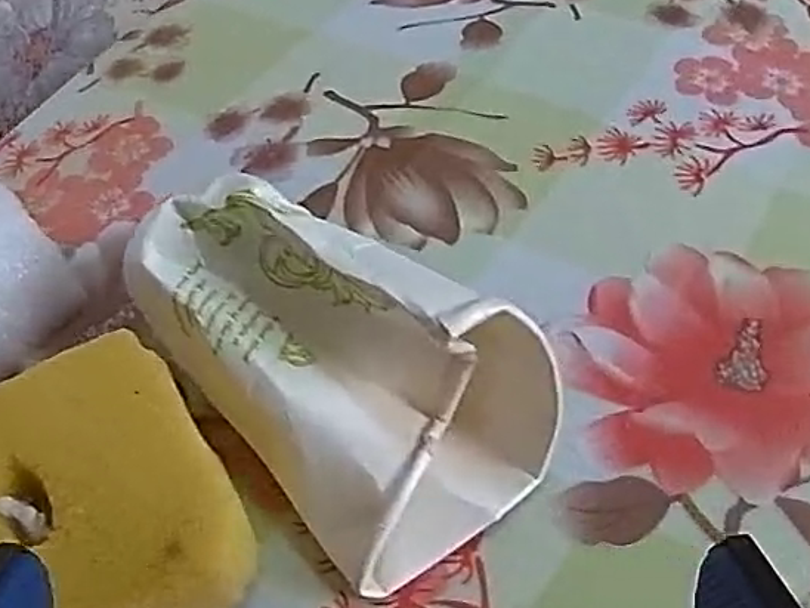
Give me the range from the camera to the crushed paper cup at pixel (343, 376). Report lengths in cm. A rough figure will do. 19 cm
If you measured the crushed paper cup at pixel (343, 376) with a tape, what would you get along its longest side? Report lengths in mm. 94 mm
